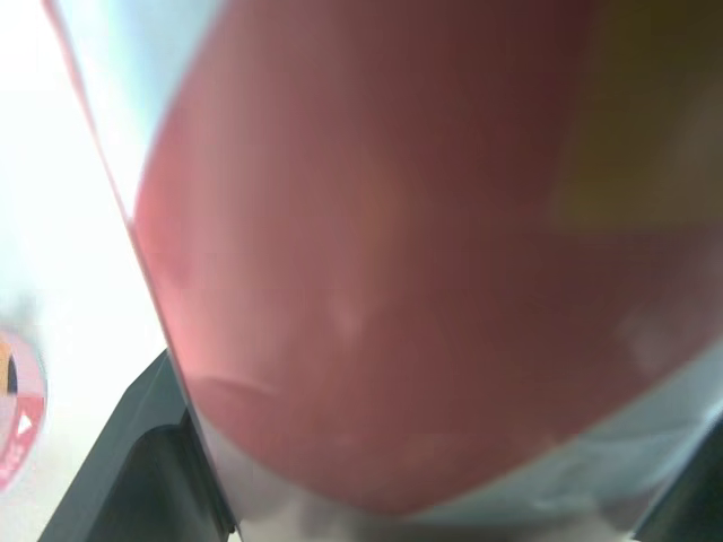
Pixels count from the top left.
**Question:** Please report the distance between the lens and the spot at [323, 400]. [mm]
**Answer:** 61mm

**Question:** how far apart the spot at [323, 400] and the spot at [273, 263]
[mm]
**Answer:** 21mm

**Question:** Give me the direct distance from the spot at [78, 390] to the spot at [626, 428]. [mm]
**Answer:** 180mm

